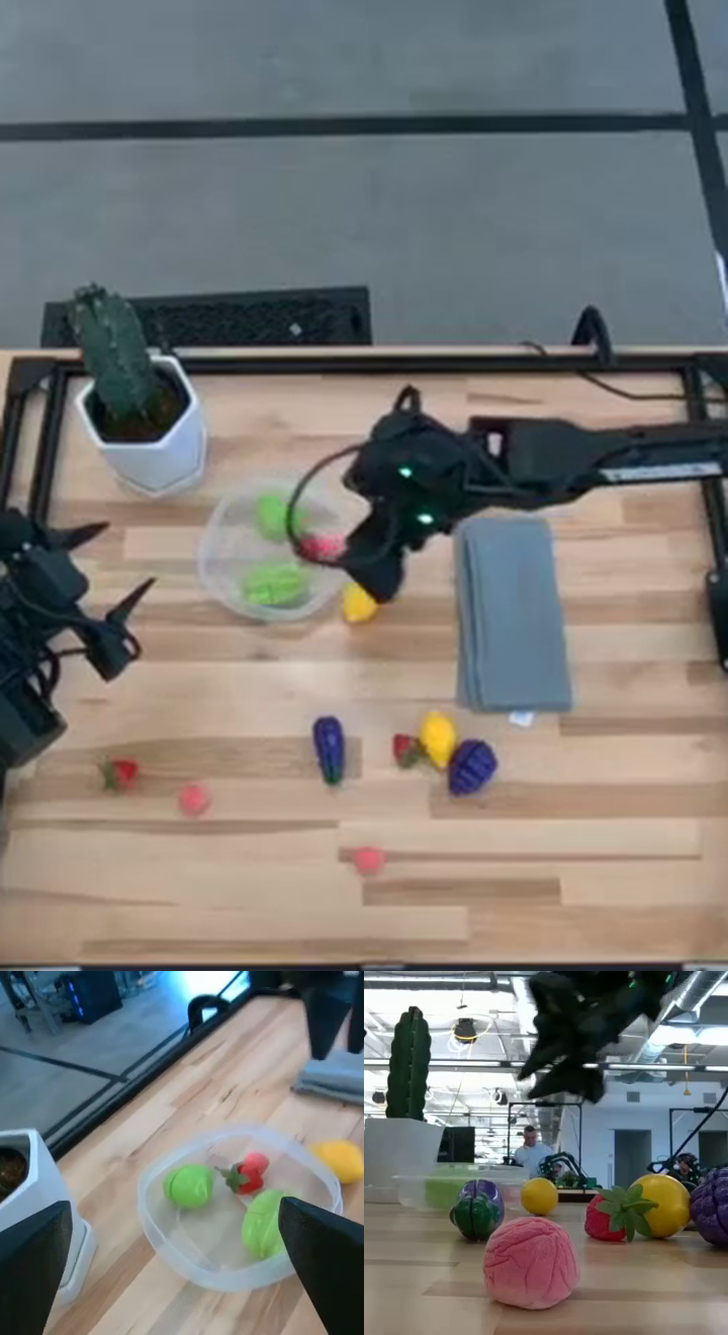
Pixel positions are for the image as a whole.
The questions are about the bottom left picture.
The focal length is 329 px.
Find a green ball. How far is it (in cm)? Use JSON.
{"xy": [188, 1186], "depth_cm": 33.9}
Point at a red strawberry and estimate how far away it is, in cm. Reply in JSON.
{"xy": [250, 1171], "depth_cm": 34.9}
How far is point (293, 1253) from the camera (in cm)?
9.7
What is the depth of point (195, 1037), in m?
0.65
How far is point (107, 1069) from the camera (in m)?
2.76
